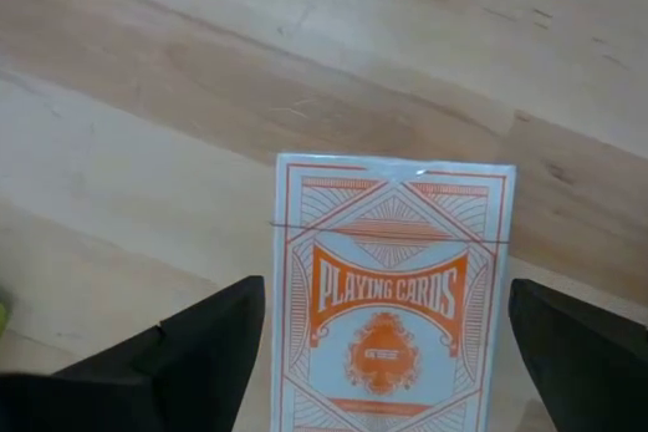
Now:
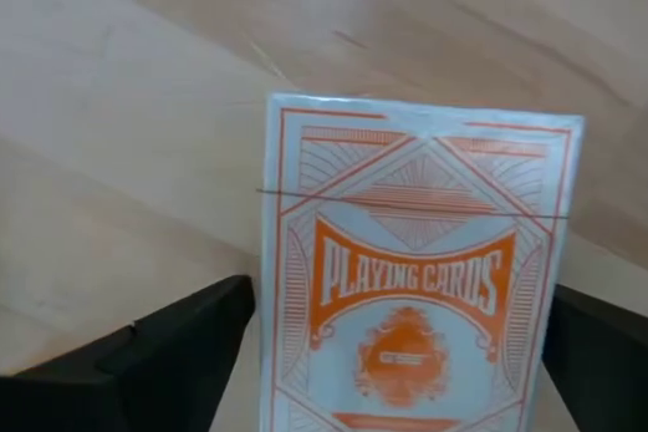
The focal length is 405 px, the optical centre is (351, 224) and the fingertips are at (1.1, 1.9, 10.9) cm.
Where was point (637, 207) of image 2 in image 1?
[518, 212]
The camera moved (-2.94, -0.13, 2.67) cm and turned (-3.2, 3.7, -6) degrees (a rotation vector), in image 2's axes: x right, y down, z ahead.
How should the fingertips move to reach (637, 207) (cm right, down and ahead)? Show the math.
Same point in image 1: (518, 212)
Lens distortion: small
With the camera's turn undone = (518, 212) rotated by (3.2, -3.7, 6) degrees = (490, 206)
Disparity in x = 490 − 637 = -147 px
Pixels from centre = 490 − 351 = 139 px
Depth = (focal length × move right − pixels from centre × move ahead) / disparity = (405 × (-2.94) − 139 × 2.67) / (-147) = (-1190.7 − 371.13) / (-147) = -1561.83 / (-147) = 10.6 cm
Right of the camera = (x − centre x) × depth / focal length = (637 − 351) × 10.6 / 405 = 7.5 cm
Down from the camera = (y − centre y) × depth / focal length = (207 − 224) × 10.6 / 405 = -0.4 cm
From the fingertips = (right, down, depth) − fingertips = (7.5, -0.4, 10.6) − (1.1, 1.9, 10.9) = (6.4, -2.3, -0.3) cm
Between the fingers? no
